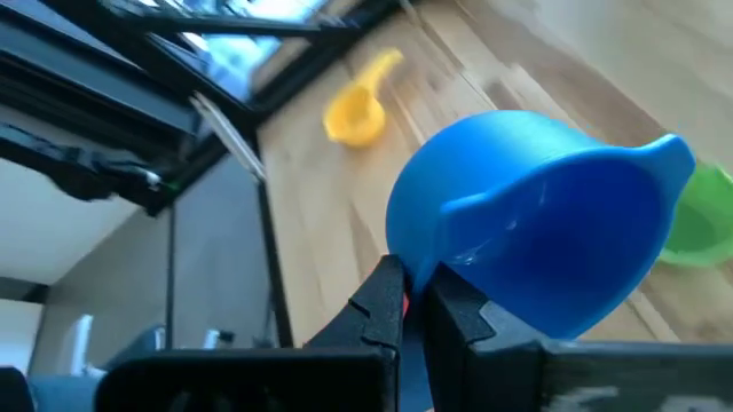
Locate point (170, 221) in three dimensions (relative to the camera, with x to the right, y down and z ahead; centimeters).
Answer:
(-131.5, 9.5, 240.3)

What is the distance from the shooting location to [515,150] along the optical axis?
0.091 meters

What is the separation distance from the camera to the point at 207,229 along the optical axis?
2120mm

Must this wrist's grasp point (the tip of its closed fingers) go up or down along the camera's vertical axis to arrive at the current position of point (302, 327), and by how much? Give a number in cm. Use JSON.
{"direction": "down", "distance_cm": 11.6}

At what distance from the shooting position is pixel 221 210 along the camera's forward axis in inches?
83.62

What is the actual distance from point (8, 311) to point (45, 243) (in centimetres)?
62.1

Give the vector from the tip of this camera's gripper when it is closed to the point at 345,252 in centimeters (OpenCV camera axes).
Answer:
(-4.2, 3.3, 31.4)

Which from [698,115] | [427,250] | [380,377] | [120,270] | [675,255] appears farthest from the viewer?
[120,270]

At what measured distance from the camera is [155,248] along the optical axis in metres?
2.380

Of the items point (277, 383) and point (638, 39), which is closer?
point (277, 383)

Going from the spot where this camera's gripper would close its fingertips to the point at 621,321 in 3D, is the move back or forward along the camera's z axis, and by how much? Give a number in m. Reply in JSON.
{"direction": "forward", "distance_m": 0.152}

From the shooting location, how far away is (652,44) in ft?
1.065

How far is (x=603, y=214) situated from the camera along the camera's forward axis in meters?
0.119

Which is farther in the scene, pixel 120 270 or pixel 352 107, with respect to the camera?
pixel 120 270

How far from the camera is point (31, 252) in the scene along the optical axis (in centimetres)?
269.3

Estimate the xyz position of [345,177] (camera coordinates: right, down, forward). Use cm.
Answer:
(-3.4, -3.6, 47.1)

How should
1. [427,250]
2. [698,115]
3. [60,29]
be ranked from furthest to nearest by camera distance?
[60,29], [698,115], [427,250]

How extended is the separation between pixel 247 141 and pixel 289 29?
199 millimetres

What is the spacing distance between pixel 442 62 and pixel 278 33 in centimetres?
23.3

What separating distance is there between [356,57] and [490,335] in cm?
55.7

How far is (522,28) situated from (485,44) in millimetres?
42

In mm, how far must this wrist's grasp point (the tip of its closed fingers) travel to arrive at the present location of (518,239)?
59

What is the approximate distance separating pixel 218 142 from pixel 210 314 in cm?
143.4

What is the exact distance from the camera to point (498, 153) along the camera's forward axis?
9.3 centimetres

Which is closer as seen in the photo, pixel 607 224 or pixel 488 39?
pixel 607 224

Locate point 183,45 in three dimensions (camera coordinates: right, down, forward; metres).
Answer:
(-0.279, -0.239, 0.545)

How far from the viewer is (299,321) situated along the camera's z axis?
42.1 cm
